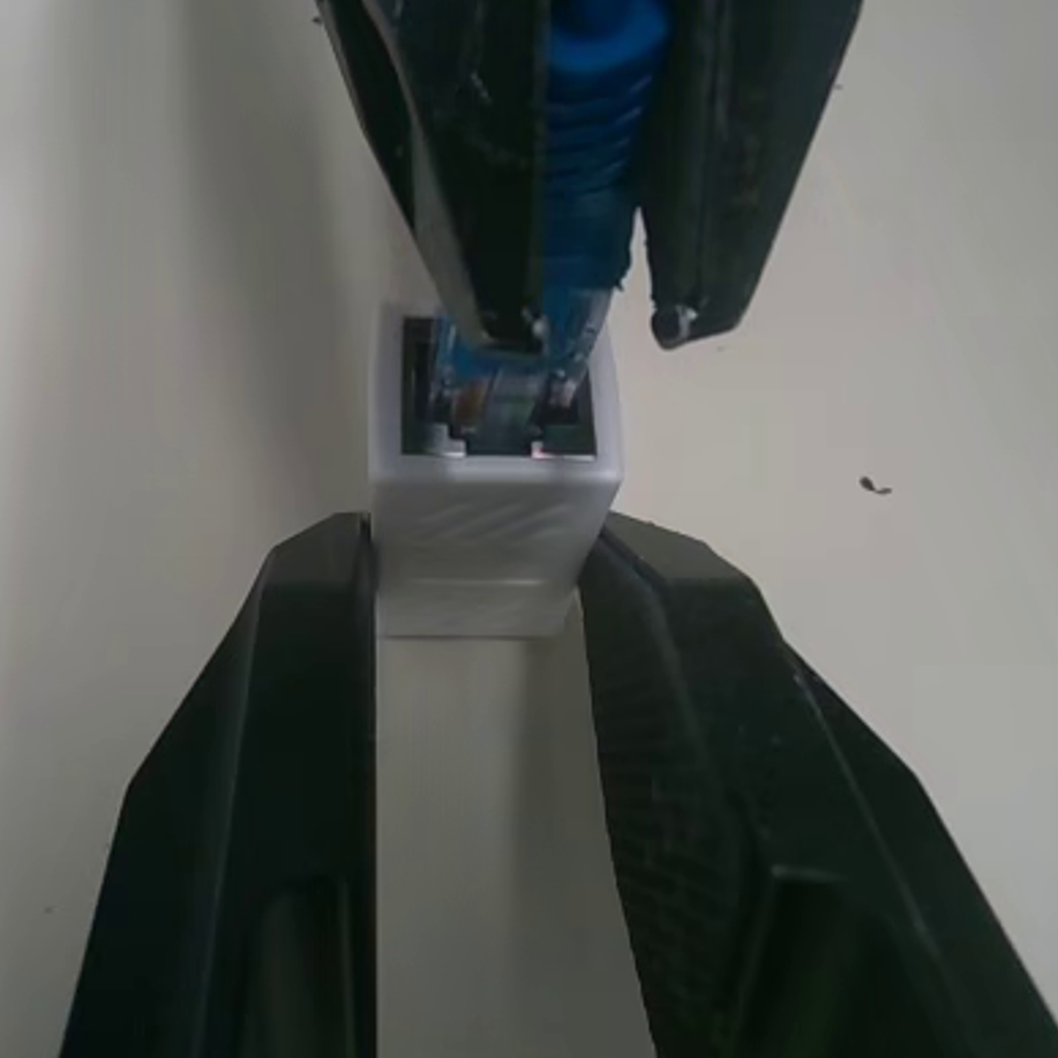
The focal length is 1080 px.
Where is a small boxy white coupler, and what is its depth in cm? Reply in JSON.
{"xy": [484, 541], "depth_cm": 9.2}
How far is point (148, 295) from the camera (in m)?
0.130
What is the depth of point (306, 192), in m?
0.138
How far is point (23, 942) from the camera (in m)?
0.100
